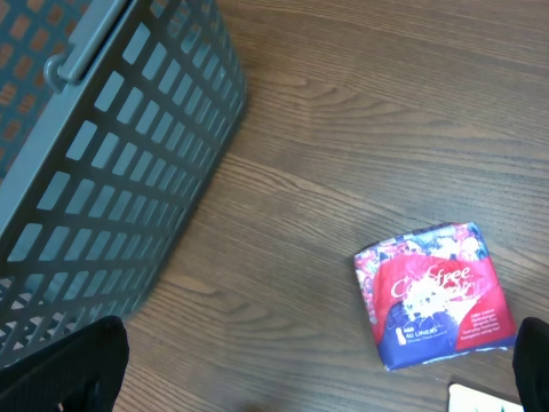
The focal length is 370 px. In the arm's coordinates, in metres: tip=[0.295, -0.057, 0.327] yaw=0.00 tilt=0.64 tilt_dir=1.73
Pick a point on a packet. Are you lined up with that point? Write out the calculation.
Packet: pixel (426, 276)
Spot straight below the gripper: (347, 287)
Error right in the picture ≈ 0.077 m
Error up in the picture ≈ 0.013 m
Picture right, in the arm's axes = (cos(yaw), sin(yaw)) = (cos(0.00), sin(0.00)) = (1.000, 0.000)
Picture up, in the arm's axes = (-sin(yaw), cos(yaw)) = (0.000, 1.000)
Move = error right * picture right + error up * picture up = 0.077 * (1.000, 0.000) + 0.013 * (0.000, 1.000) = (0.077, 0.013) m
New position = tip + move = (0.295, -0.057) + (0.077, 0.013) = (0.372, -0.044) m
Length of the move = sqrt(0.077^2 + 0.013^2) = 0.078 m
Lined up (within 0.02 m)? 0.078 >= 0.02, so no
